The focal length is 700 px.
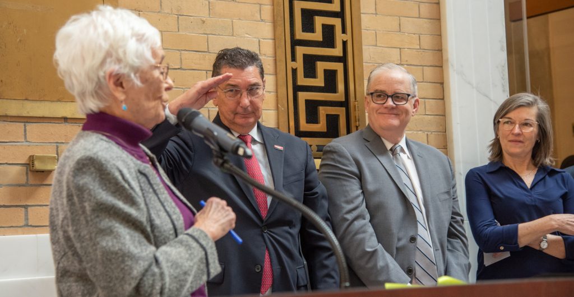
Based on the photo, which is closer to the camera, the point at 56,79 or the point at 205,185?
the point at 205,185

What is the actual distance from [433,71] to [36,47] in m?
2.16

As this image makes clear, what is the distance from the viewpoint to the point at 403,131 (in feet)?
10.4

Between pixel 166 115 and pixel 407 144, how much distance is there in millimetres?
1247

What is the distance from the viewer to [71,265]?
1.62 meters

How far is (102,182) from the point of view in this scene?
1569 mm

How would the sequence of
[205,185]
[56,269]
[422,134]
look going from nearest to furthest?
[56,269] < [205,185] < [422,134]

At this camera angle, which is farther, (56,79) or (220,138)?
(56,79)

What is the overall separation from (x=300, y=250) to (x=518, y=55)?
89.3 inches

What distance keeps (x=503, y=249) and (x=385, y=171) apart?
2.23 feet

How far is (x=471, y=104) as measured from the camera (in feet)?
13.3

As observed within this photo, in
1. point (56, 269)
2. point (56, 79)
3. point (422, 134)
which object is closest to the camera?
point (56, 269)

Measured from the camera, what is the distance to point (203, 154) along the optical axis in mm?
2693

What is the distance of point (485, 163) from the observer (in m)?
4.02

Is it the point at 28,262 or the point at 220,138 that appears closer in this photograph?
the point at 220,138

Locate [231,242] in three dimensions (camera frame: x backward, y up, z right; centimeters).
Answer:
(-260, -35, -21)

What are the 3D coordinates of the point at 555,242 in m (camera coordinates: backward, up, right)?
(-3.16, -0.42, 1.21)

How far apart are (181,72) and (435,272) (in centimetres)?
151

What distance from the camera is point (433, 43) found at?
4.05 m

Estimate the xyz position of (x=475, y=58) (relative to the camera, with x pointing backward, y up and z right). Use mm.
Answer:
(-4078, 524, 1096)

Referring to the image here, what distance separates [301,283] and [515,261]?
112 centimetres

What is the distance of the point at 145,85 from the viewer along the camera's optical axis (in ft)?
5.77

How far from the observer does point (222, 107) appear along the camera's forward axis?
2.82 metres
